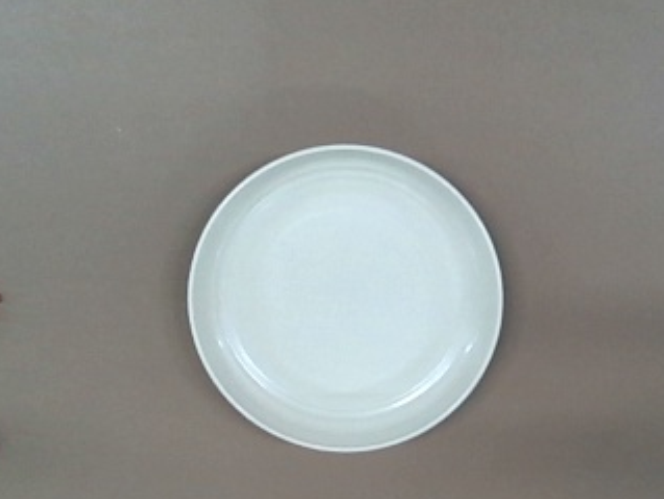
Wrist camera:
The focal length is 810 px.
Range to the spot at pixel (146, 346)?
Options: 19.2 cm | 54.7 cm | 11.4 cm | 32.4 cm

54.7 cm

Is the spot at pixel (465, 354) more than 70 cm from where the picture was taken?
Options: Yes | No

No

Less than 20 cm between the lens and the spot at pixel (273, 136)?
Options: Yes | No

No

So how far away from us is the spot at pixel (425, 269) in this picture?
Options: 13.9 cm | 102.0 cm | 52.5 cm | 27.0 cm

52.5 cm

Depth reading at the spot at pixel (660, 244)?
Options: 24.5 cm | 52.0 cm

52.0 cm

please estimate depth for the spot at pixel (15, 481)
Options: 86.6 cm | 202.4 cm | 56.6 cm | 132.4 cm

56.6 cm

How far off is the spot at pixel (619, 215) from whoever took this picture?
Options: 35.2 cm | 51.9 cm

51.9 cm

